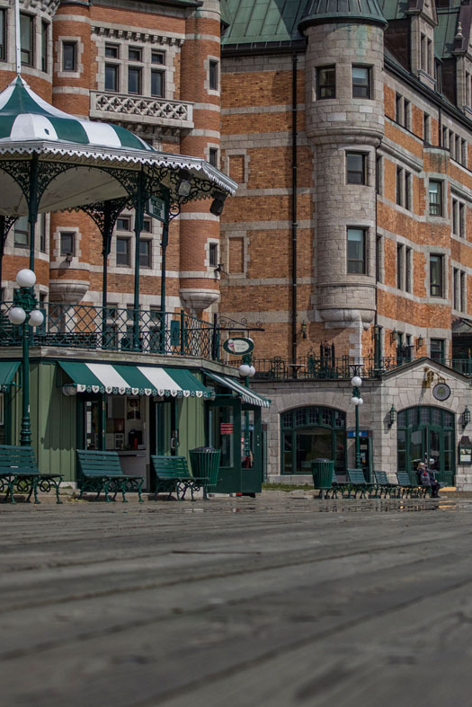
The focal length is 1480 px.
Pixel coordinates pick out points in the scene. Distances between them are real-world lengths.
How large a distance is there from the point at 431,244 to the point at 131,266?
15624 mm

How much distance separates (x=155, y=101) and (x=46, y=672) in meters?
48.9

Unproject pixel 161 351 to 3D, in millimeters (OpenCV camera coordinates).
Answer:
(-1656, -44, 33070)

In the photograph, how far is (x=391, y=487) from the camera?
1651 inches

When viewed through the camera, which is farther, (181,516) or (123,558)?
(181,516)

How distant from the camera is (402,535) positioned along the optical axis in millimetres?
8031

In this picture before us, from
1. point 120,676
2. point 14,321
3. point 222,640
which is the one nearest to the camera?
point 120,676

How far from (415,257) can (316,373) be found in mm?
10471

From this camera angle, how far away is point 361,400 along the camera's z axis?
50012 mm

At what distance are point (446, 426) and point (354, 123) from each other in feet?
37.8

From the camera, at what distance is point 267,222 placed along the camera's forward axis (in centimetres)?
5434

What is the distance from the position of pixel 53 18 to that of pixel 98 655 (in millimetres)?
47667

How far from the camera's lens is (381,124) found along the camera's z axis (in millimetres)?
54029

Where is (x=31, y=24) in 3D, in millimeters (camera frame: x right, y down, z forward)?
(-6391, -10247, 45926)

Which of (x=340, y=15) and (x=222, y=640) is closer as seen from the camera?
(x=222, y=640)

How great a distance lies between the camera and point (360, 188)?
53806 mm

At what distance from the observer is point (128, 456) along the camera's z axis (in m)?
33.3

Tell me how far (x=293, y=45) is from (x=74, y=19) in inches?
372

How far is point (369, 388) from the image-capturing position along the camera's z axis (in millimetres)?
51359

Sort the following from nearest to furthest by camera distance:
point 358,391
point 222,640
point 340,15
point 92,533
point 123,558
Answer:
point 222,640 → point 123,558 → point 92,533 → point 358,391 → point 340,15

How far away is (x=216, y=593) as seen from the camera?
3.76m

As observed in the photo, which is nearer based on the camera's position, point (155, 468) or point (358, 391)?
point (155, 468)

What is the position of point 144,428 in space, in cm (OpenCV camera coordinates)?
(-206, 170, 3368)
